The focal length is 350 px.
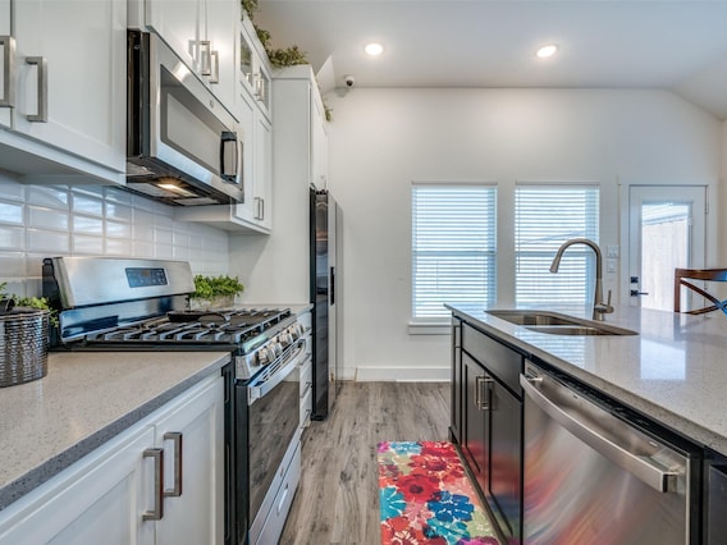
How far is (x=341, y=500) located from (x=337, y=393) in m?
1.43

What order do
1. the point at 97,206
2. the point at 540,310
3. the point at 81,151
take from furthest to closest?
the point at 540,310 > the point at 97,206 > the point at 81,151

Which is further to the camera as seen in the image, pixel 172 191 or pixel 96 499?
pixel 172 191

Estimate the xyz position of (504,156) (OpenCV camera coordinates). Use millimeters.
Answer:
(1435, -1171, 3473)

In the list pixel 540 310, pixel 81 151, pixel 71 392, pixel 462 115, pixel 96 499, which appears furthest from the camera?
pixel 462 115

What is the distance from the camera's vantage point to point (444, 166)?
349cm

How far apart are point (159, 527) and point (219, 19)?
198 centimetres

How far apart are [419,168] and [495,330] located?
2.52 m

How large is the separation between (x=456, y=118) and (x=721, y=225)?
115 inches

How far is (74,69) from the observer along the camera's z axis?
3.02ft

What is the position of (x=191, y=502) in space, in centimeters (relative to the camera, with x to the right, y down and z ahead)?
(-42, 56, 87)

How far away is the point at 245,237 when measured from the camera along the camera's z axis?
2585mm

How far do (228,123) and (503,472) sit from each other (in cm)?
195

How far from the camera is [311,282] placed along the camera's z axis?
252 centimetres

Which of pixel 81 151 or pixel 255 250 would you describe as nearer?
pixel 81 151

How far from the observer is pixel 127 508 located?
657mm

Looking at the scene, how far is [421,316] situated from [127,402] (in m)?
3.04

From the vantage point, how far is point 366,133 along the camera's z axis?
3.47 metres

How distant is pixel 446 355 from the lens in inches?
137

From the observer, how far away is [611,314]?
1.66 meters

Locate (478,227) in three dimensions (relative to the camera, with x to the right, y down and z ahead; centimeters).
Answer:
(118, -47, 352)

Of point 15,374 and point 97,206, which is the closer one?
point 15,374

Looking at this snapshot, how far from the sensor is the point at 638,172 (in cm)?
344
